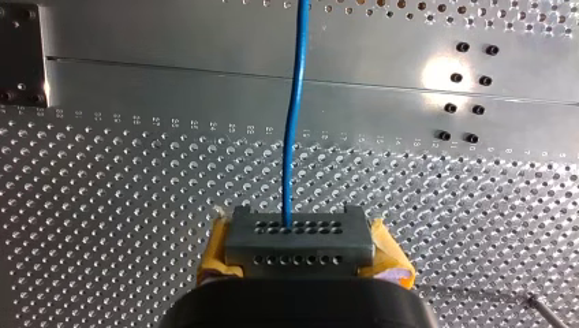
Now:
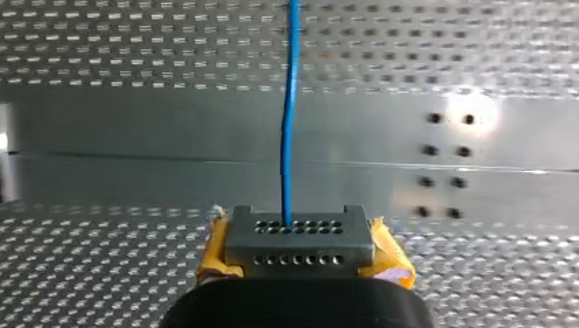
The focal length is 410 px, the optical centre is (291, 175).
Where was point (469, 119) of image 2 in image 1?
[492, 50]
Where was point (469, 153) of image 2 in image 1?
[489, 82]
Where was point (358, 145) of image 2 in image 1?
[390, 69]
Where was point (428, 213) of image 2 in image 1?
[447, 137]
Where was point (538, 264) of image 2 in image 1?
[540, 188]
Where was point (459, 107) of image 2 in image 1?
[483, 38]
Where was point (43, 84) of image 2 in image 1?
out of view
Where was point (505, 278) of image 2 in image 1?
[510, 200]
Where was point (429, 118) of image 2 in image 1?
[457, 46]
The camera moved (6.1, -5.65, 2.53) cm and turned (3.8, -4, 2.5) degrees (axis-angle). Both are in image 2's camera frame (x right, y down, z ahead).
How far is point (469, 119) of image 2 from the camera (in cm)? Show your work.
In image 1: (492, 50)
Lens distortion: small
Without the rotation = (492, 50) rotated by (-3.8, 4, -2.5) degrees = (519, 66)
Shift in y = 66 − 119 = -53 px
Pixels from centre = 66 − 175 = -109 px
Depth = (focal length × move down − pixels from centre × move ahead) ÷ shift = (410 × (-5.65) − (-109) × 2.53) ÷ (-53) = (-2316.5 − (-275.77)) ÷ (-53) = -2040.73 ÷ (-53) = 38.5 cm
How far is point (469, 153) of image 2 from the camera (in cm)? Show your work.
In image 1: (489, 82)
Lens distortion: small
Without the rotation = (489, 82) rotated by (-3.8, 4, -2.5) degrees = (519, 98)
Shift in y = 98 − 153 = -55 px
Pixels from centre = 98 − 175 = -77 px
Depth = (focal length × move down − pixels from centre × move ahead) ÷ shift = (410 × (-5.65) − (-77) × 2.53) ÷ (-55) = (-2316.5 − (-194.81)) ÷ (-55) = -2121.69 ÷ (-55) = 38.6 cm
